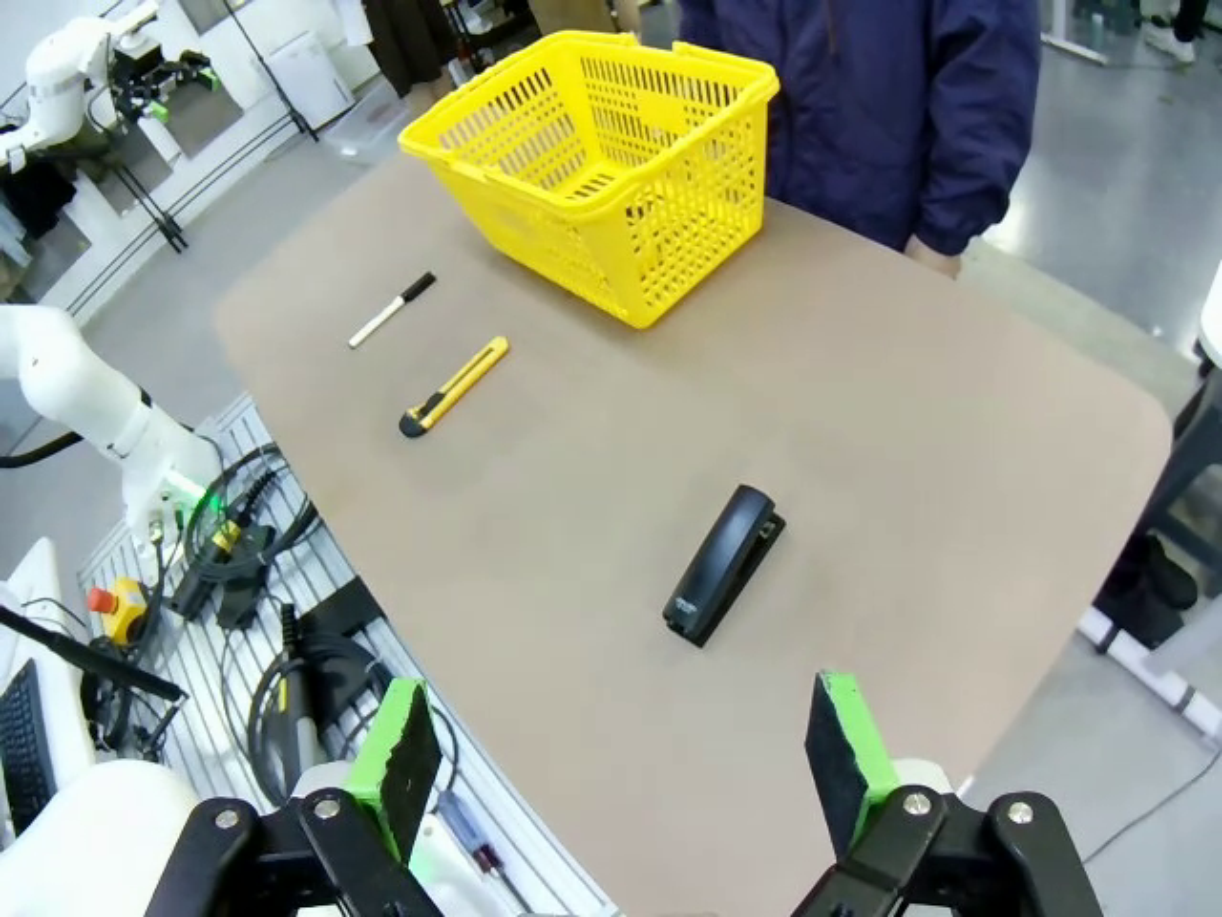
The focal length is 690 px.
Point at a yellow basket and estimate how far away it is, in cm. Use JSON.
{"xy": [600, 157], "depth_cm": 83.6}
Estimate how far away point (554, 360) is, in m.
0.694
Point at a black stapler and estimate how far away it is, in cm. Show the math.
Pixel: (749, 526)
Opposite edges: (676, 633), (766, 498)
Size in the image = sqrt((766 - 676)^2 + (633 - 498)^2) = 162 px
True size ≈ 11.6 cm
Depth = focal length * true size / size in the image = 690 * 11.6 / 162 = 49.4 cm
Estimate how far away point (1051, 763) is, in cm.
106.8
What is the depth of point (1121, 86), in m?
2.037
